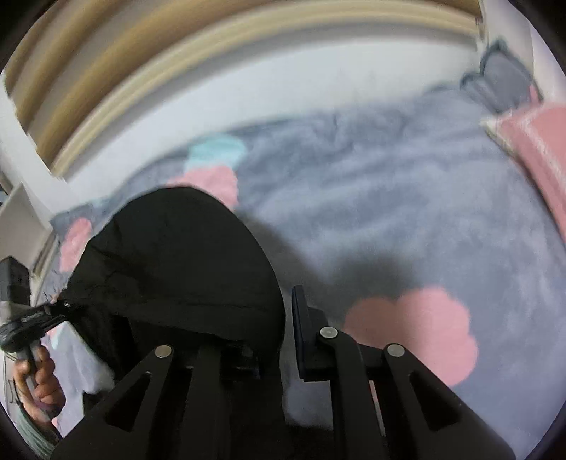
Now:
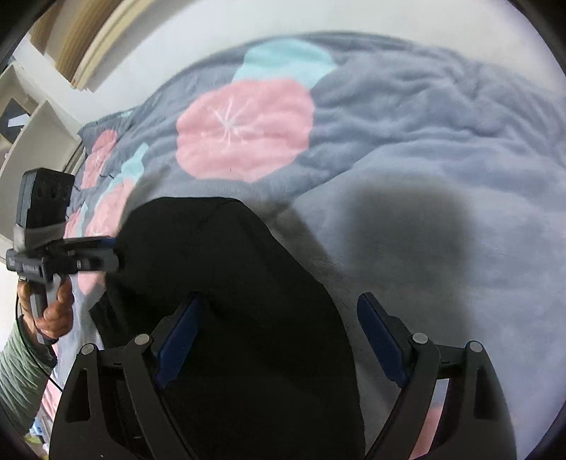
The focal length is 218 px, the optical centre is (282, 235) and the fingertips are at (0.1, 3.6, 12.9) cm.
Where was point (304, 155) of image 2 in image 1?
[236, 207]
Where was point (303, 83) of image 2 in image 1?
[229, 166]
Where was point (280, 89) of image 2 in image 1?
[217, 173]
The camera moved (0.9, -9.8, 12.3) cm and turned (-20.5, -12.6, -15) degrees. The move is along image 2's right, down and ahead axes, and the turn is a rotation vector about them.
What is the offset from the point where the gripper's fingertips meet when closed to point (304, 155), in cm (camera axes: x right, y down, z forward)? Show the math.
Match in image 1: (236, 207)
Lens distortion: too large to triangulate
Depth by eye ≈ 18.1 cm
Right of the camera ≈ 1.9 cm
Down from the camera ≈ -7.0 cm
From the fingertips = (right, down, depth) - fingertips = (1.9, -7.0, 18.1) - (0.1, 3.6, 12.9) = (1.8, -10.6, 5.2) cm
Would the fingertips close on that exact spot? no
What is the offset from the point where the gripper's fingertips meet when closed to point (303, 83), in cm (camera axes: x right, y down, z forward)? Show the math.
Match in image 1: (229, 166)
Lens distortion: too large to triangulate
Depth by eye ≈ 20.1 cm
Right of the camera ≈ 2.3 cm
Down from the camera ≈ -17.1 cm
From the fingertips = (right, down, depth) - fingertips = (2.3, -17.1, 20.1) - (0.1, 3.6, 12.9) = (2.2, -20.7, 7.2) cm
Would the fingertips close on that exact spot? no
